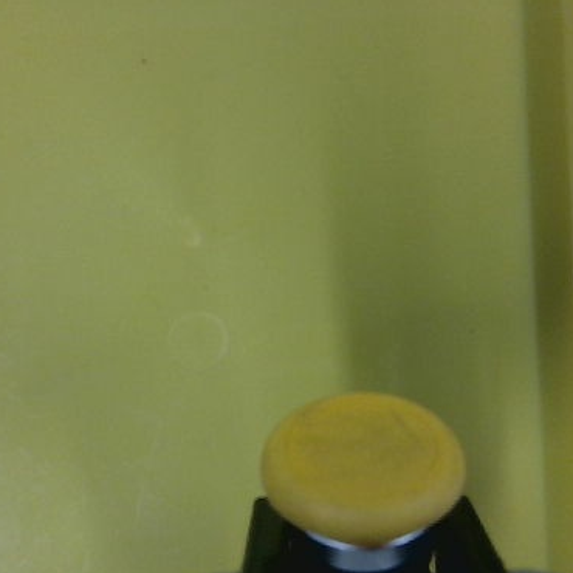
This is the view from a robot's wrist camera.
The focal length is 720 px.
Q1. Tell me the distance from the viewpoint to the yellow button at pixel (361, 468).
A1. I'd estimate 0.137 metres.

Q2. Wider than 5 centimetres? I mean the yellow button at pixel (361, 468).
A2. no

